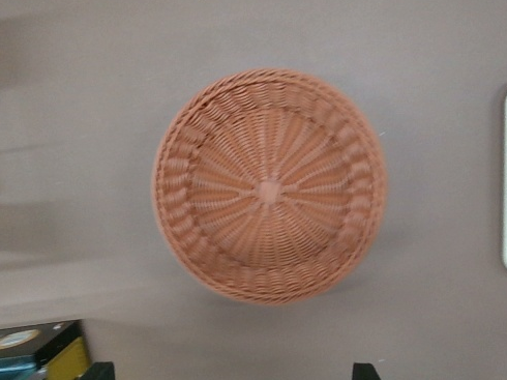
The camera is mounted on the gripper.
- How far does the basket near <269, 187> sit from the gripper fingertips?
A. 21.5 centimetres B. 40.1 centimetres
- B. 40.1 centimetres
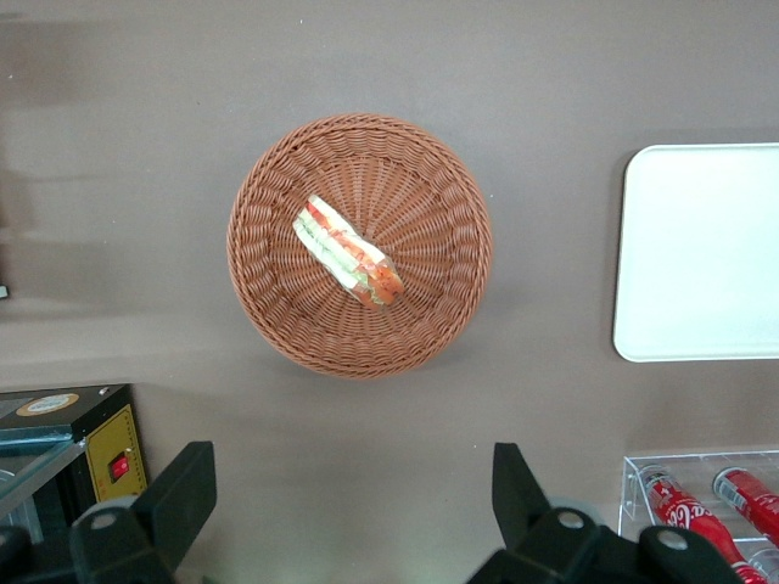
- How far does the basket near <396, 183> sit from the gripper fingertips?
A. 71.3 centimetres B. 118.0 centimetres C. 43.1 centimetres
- C. 43.1 centimetres
